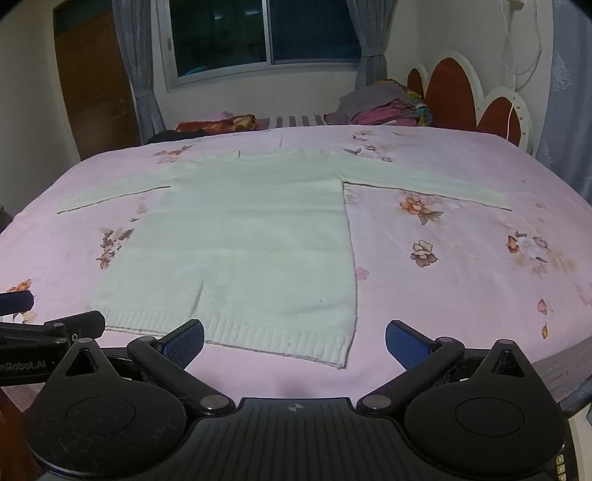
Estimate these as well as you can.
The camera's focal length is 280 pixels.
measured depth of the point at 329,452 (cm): 4.2
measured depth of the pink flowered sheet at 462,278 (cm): 30.9
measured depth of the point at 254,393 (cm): 22.4
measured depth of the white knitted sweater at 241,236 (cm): 39.8
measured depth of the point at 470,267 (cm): 32.1
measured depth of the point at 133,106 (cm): 180.6
